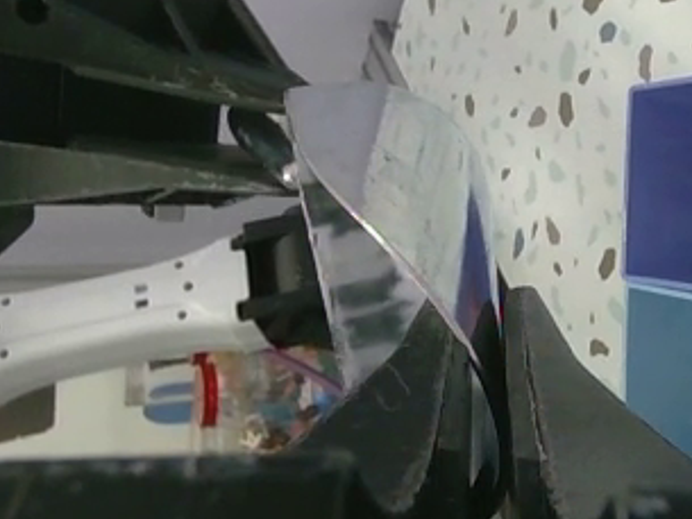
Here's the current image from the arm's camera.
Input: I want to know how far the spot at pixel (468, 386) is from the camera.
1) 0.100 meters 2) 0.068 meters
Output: 1)
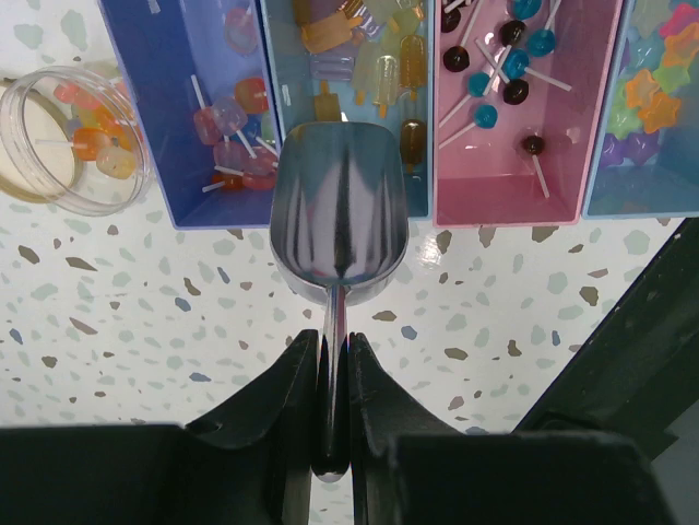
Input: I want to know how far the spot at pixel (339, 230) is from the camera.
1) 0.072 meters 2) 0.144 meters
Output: 2)
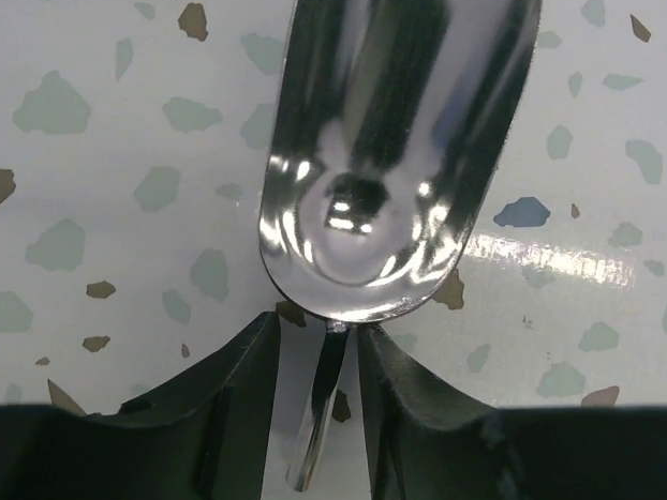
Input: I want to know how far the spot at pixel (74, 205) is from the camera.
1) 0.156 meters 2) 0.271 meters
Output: 1)
